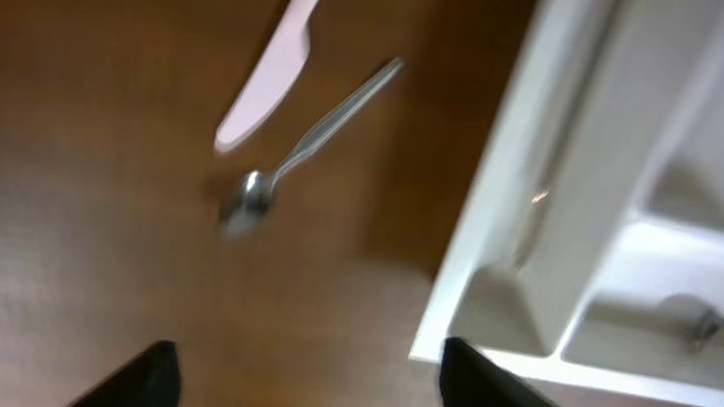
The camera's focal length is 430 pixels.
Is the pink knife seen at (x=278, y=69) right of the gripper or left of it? left
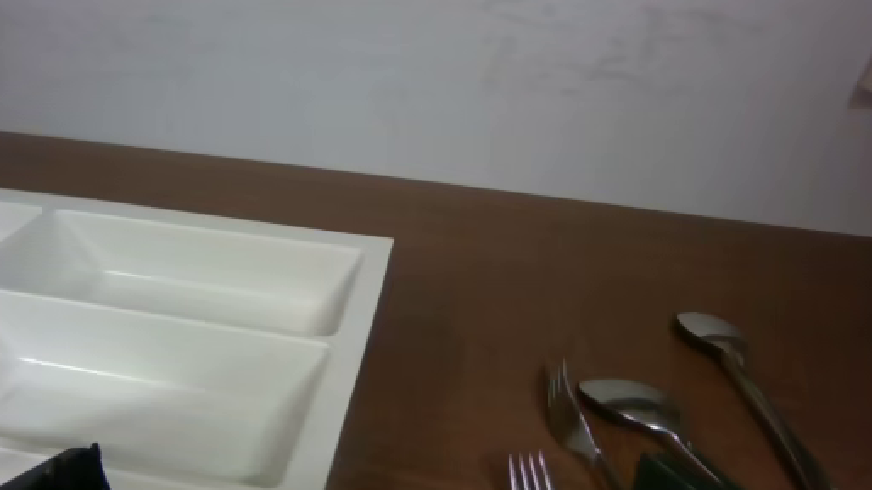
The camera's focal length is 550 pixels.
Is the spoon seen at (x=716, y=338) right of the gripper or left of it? right
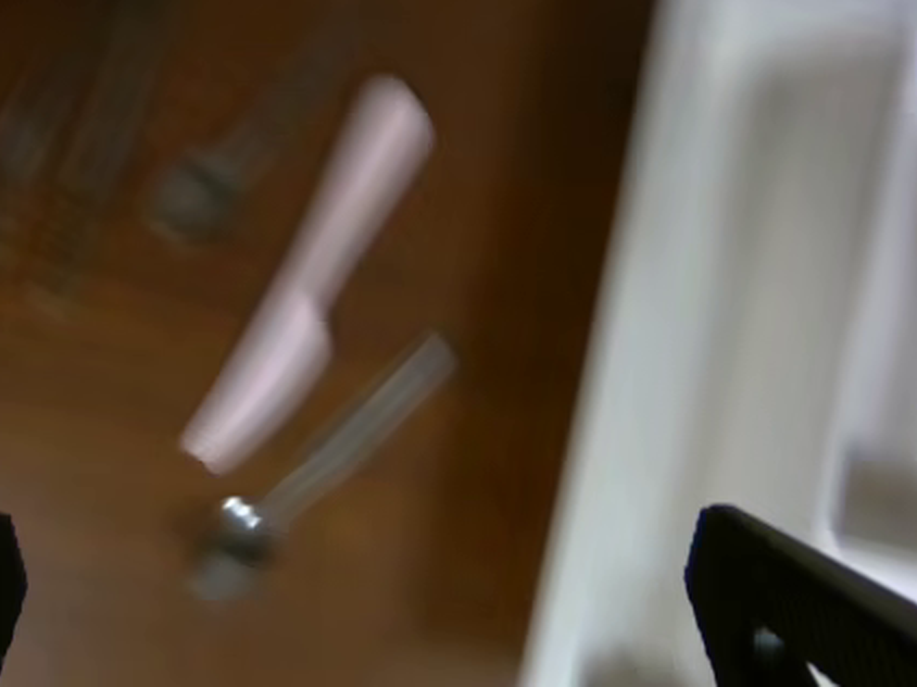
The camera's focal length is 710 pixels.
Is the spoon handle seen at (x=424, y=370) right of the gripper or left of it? right
